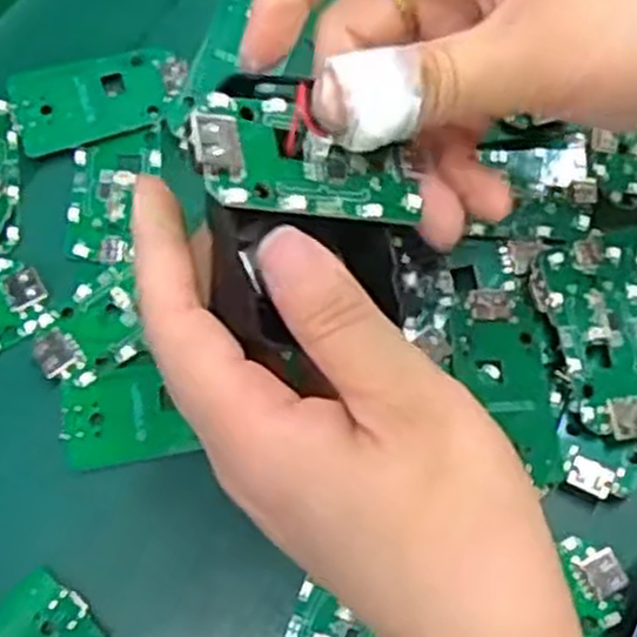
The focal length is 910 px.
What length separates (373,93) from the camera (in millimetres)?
217

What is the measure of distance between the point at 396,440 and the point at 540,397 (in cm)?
12.2

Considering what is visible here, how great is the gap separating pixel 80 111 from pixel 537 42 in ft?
0.575

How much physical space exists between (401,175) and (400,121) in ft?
0.063

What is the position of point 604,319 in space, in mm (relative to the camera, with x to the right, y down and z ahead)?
(92, 0, 296)

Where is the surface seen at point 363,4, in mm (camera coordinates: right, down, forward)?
(12, -85, 248)

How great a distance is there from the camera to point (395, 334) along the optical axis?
199 mm

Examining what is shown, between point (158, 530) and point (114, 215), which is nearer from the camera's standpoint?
point (158, 530)

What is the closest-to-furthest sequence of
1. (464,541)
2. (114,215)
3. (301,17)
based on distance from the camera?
1. (464,541)
2. (301,17)
3. (114,215)

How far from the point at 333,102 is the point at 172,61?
0.139 metres

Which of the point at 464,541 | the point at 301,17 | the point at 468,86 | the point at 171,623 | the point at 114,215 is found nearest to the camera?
the point at 464,541

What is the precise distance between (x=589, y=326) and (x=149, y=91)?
17.4 cm

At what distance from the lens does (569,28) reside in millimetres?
209

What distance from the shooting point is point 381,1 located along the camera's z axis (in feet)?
0.812

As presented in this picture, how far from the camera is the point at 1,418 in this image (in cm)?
29.6

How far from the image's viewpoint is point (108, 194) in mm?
321

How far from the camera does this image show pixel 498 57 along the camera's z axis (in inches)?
8.47

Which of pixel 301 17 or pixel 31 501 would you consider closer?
pixel 301 17

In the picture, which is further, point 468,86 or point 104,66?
point 104,66

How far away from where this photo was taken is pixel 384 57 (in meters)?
0.220

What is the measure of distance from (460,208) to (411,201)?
0.53 inches

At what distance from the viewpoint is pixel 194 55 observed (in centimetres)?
33.2

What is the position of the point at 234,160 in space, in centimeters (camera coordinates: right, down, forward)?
(-1.9, -3.6, 20.9)
